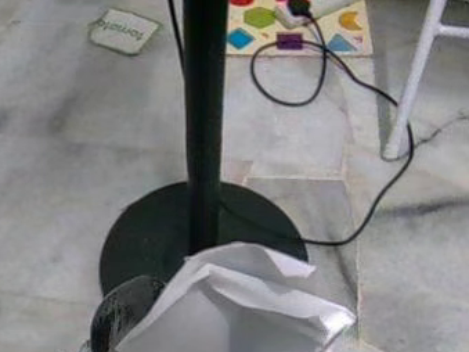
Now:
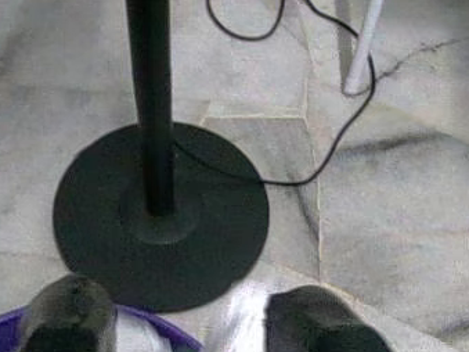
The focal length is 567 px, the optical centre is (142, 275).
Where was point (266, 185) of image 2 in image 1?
[306, 243]
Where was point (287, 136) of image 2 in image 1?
[326, 197]
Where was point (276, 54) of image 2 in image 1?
[316, 119]
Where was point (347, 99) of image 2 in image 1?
[386, 163]
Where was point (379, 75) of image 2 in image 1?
[418, 142]
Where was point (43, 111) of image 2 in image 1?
[94, 167]
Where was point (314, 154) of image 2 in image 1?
[353, 215]
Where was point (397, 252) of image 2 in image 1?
[436, 314]
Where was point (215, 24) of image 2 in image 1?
[258, 90]
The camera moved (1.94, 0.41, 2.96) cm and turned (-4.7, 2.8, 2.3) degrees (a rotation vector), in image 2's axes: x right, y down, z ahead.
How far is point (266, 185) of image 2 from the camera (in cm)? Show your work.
Same point in image 1: (306, 243)
Lens distortion: small
Without the rotation = (306, 243) rotated by (4.7, -2.8, -2.3) degrees = (275, 191)
Parallax in x = 275 − 266 = 9 px, too small to triangulate
Depth ≈ 76.7 cm
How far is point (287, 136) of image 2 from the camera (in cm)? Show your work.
Same point in image 1: (326, 197)
Lens distortion: small
Without the rotation = (326, 197) rotated by (4.7, -2.8, -2.3) degrees = (294, 144)
Parallax in y = 144 − 136 = 8 px, too small to triangulate
Depth ≈ 80.0 cm
